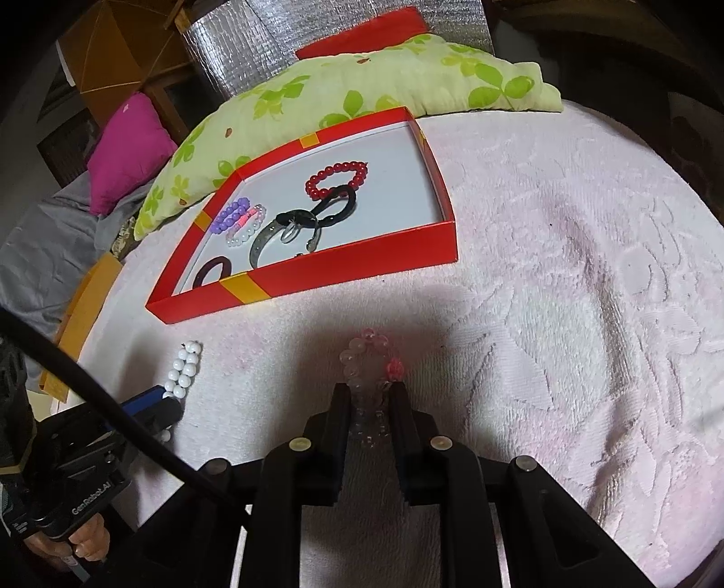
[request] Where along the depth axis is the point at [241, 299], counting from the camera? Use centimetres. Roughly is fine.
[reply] 19 cm.
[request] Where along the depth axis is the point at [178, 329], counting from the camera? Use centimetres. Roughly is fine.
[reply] 21 cm.
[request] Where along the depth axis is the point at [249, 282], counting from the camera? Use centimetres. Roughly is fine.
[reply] 17 cm.
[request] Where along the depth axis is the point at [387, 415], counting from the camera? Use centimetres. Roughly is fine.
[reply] 12 cm.
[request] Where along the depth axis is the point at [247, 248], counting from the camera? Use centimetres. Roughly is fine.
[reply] 23 cm.
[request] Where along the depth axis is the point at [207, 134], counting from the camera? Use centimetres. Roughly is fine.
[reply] 37 cm.
